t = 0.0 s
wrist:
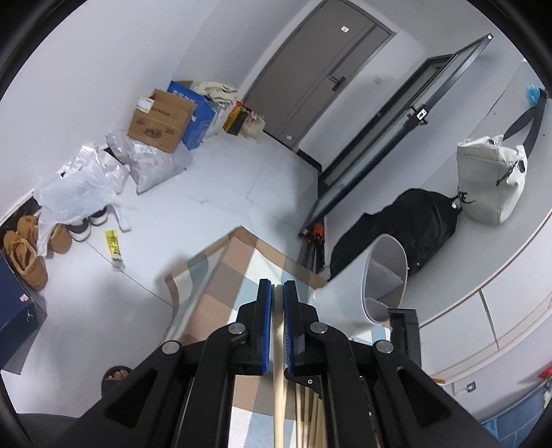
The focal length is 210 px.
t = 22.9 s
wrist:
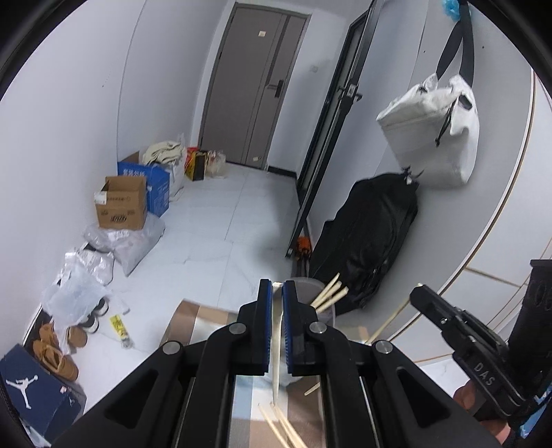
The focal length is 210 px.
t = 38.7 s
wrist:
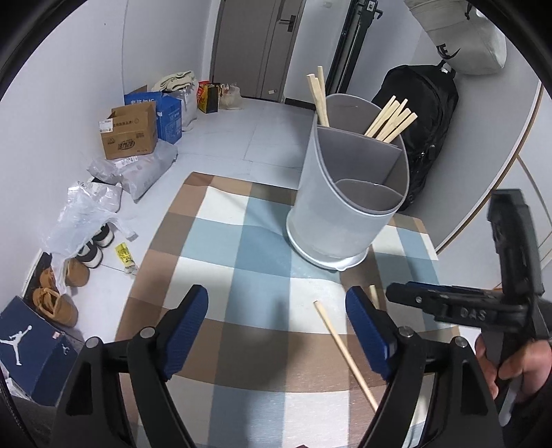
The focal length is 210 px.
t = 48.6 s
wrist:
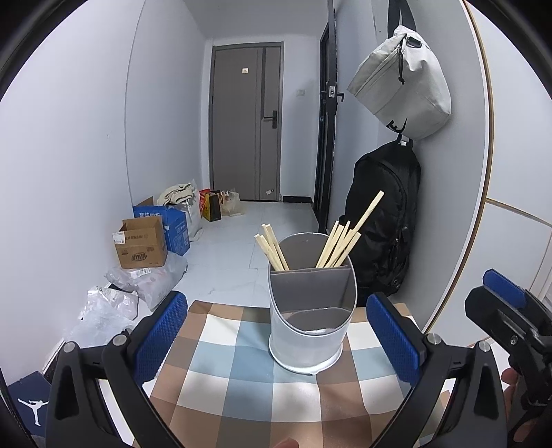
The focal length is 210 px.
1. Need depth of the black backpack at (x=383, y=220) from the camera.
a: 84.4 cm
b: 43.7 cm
b
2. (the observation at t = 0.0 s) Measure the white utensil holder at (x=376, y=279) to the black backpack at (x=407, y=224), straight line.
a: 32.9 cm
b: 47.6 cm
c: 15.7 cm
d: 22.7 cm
a
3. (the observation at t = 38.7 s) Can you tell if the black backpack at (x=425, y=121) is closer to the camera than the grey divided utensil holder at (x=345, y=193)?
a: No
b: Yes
a
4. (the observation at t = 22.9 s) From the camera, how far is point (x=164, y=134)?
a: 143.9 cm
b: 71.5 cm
a
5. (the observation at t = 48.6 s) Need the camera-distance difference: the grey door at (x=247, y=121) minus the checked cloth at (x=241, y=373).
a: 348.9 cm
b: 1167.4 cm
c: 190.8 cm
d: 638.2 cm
c
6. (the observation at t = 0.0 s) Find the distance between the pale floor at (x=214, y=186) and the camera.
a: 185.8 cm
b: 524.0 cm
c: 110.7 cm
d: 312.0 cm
c
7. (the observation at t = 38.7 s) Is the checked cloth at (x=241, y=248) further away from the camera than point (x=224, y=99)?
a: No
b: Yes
a
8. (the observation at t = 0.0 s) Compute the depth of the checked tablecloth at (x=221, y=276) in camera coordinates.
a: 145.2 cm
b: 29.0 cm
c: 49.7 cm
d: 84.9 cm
b
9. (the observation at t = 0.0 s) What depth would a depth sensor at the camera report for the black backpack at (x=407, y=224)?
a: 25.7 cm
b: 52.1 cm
b
